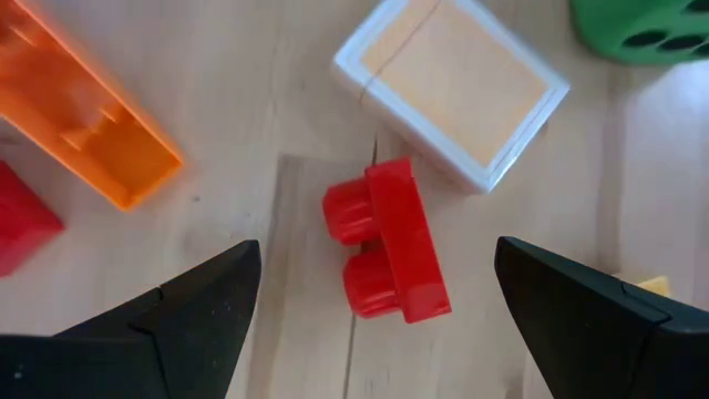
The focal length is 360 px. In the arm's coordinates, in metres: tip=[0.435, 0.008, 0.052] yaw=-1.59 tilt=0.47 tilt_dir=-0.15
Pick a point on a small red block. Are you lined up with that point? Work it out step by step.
Small red block: at (386, 255)
Spot straight below the gripper: (372, 252)
Offset right in the image ~ 0.005 m
Offset up in the image ~ -0.001 m
Image right, in the arm's axes = (cos(yaw), sin(yaw)) = (cos(-1.59), sin(-1.59)) = (-0.019, -1.000)
Image up, in the arm's axes = (-sin(yaw), cos(yaw)) = (1.000, -0.019)
Move = offset right * image right + offset up * image up = 0.005 * (-0.019, -1.000) + (-0.001) * (1.000, -0.019) = (-0.001, -0.005) m
Target = tip + move = (0.435, 0.008) + (-0.001, -0.005) = (0.434, 0.003) m
Distance to move = sqrt((-0.001)**2 + (-0.005)**2) = 0.005 m
Lined up (within 0.02 m)? 0.005 < 0.02, so yes
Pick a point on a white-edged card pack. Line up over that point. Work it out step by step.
White-edged card pack: at (453, 90)
Spot straight below the gripper: (372, 252)
Offset right in the image ~ 0.037 m
Offset up in the image ~ 0.071 m
Image right, in the arm's axes = (cos(yaw), sin(yaw)) = (cos(-1.59), sin(-1.59)) = (-0.019, -1.000)
Image up, in the arm's axes = (-sin(yaw), cos(yaw)) = (1.000, -0.019)
Move = offset right * image right + offset up * image up = 0.037 * (-0.019, -1.000) + 0.071 * (1.000, -0.019) = (0.070, -0.038) m
Target = tip + move = (0.435, 0.008) + (0.070, -0.038) = (0.505, -0.030) m
Distance to move = sqrt(0.070**2 + (-0.038)**2) = 0.080 m
Lined up to begin with (within 0.02 m)? 0.080 >= 0.02, so no
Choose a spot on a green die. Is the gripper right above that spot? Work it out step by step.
Green die: at (641, 27)
Spot straight below the gripper: (372, 252)
Offset right in the image ~ 0.117 m
Offset up in the image ~ 0.097 m
Image right, in the arm's axes = (cos(yaw), sin(yaw)) = (cos(-1.59), sin(-1.59)) = (-0.019, -1.000)
Image up, in the arm's axes = (-sin(yaw), cos(yaw)) = (1.000, -0.019)
Move = offset right * image right + offset up * image up = 0.117 * (-0.019, -1.000) + 0.097 * (1.000, -0.019) = (0.095, -0.119) m
Target = tip + move = (0.435, 0.008) + (0.095, -0.119) = (0.530, -0.111) m
Distance to move = sqrt(0.095**2 + (-0.119)**2) = 0.152 m
Lined up (within 0.02 m)? 0.152 >= 0.02, so no
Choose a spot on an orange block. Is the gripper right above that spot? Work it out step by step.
Orange block: at (90, 105)
Spot straight below the gripper: (372, 252)
Offset right in the image ~ -0.106 m
Offset up in the image ~ 0.055 m
Image right, in the arm's axes = (cos(yaw), sin(yaw)) = (cos(-1.59), sin(-1.59)) = (-0.019, -1.000)
Image up, in the arm's axes = (-sin(yaw), cos(yaw)) = (1.000, -0.019)
Move = offset right * image right + offset up * image up = -0.106 * (-0.019, -1.000) + 0.055 * (1.000, -0.019) = (0.057, 0.105) m
Target = tip + move = (0.435, 0.008) + (0.057, 0.105) = (0.492, 0.113) m
Distance to move = sqrt(0.057**2 + 0.105**2) = 0.119 m
Lined up (within 0.02 m)? 0.119 >= 0.02, so no
